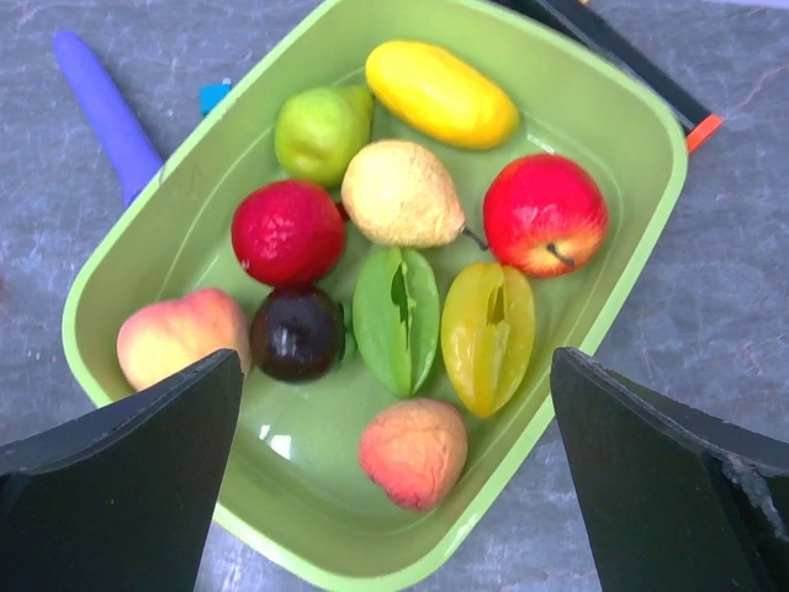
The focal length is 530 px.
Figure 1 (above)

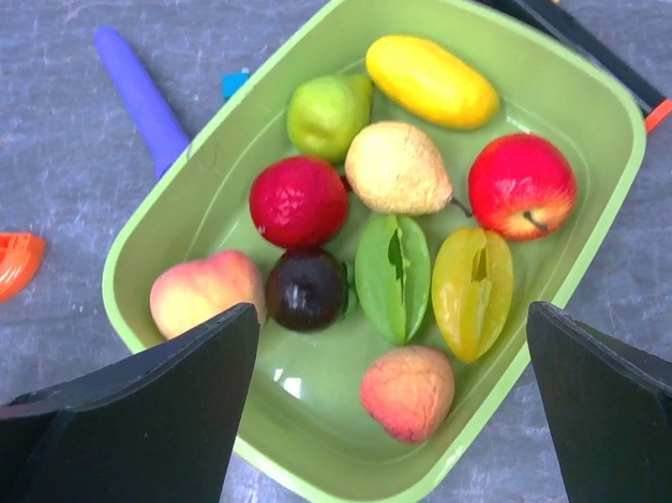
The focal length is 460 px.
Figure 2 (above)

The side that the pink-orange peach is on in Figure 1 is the left.
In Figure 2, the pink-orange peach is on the left.
